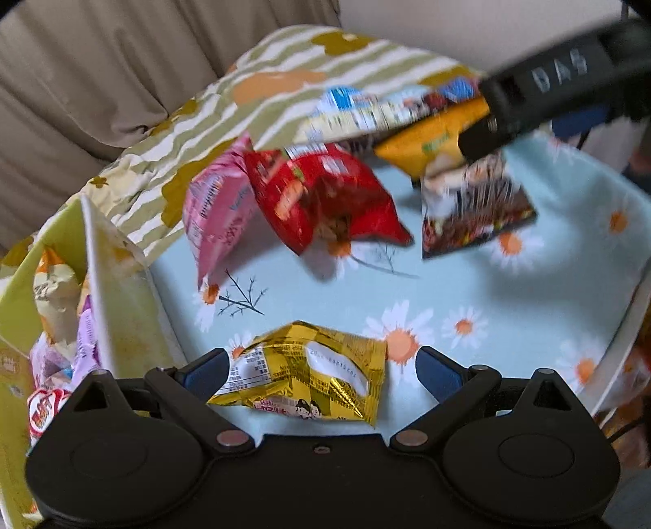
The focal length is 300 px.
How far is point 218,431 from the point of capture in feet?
0.20

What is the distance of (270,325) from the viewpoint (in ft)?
0.80

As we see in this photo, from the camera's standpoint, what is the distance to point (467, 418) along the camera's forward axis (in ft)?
0.23

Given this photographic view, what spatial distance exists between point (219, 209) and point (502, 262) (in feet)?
0.76

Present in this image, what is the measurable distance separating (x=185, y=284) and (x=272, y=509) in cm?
28.6

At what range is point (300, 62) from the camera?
2.508 feet

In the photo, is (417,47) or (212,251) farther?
(417,47)

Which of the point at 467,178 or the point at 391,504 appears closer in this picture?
the point at 391,504

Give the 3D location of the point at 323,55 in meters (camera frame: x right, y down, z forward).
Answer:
(-0.008, -0.715, 0.763)

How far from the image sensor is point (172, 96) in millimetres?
894

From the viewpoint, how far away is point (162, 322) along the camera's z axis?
249 millimetres

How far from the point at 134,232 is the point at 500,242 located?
0.75 m

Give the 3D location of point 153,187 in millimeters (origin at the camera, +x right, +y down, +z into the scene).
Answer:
(-463, -249, 688)

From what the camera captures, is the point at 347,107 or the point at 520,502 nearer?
the point at 520,502

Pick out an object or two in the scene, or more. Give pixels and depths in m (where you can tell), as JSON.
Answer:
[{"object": "gold foil packet", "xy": [305, 374]}, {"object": "white-and-blue bag", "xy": [350, 110], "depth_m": 0.250}, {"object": "dark bag", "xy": [476, 212], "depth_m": 0.211}, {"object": "yellow-orange bag", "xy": [431, 143], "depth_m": 0.194}, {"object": "green box", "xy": [118, 285], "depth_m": 0.192}, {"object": "daisy-print cloth", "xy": [468, 285], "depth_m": 0.217}]

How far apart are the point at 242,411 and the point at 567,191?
34.8 cm

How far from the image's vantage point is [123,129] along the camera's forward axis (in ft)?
2.73

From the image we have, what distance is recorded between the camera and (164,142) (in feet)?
2.54
